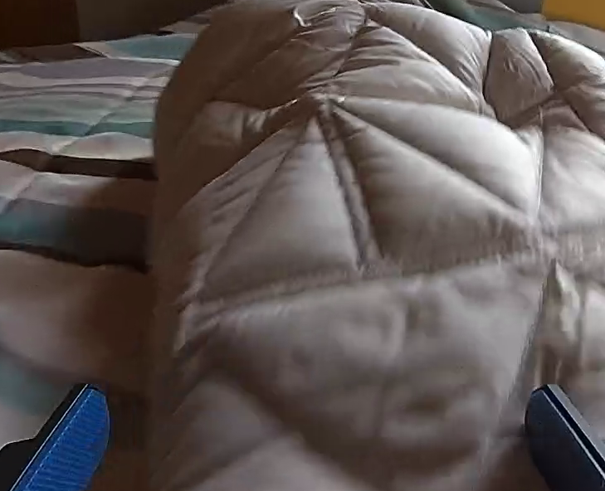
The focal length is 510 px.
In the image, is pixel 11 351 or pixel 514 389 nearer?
pixel 514 389

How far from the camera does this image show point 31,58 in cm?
52.0

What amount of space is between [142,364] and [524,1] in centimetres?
94.5

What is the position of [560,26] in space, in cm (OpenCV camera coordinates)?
(47.9, -41.1, 81.2)

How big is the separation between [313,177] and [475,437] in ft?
0.304

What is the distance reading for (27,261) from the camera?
26.9cm

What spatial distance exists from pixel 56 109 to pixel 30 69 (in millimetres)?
135

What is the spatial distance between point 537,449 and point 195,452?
76 millimetres

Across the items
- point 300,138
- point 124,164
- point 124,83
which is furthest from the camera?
point 124,83

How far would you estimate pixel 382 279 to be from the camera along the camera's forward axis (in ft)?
0.427

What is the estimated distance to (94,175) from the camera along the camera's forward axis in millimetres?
332

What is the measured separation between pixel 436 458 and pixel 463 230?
0.062m

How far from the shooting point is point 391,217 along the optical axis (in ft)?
0.466

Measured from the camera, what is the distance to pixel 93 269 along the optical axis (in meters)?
0.266

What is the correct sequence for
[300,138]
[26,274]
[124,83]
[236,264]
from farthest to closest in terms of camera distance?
[124,83]
[26,274]
[300,138]
[236,264]

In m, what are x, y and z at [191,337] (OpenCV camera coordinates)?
(-0.029, 0.024, 0.129)

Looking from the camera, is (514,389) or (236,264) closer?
(514,389)

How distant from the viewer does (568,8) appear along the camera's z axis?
819 mm

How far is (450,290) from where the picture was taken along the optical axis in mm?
125

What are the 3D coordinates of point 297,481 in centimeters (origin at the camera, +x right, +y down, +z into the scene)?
(-0.1, 4.9, 9.9)

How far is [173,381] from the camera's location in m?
0.127

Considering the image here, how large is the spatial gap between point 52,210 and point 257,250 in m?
0.222
